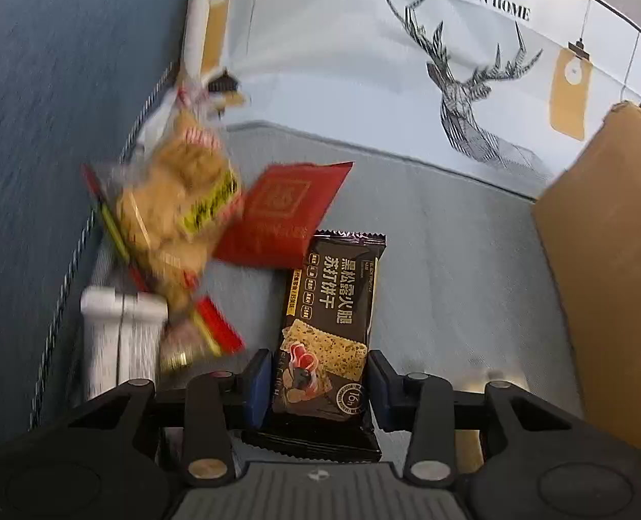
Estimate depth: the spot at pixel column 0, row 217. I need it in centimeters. 8.2 cm
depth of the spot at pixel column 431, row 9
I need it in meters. 0.315 m
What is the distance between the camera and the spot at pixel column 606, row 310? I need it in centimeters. 19.3 cm
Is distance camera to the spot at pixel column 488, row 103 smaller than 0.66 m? yep
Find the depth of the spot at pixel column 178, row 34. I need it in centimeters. 23.0 cm
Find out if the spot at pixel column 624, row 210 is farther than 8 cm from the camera yep
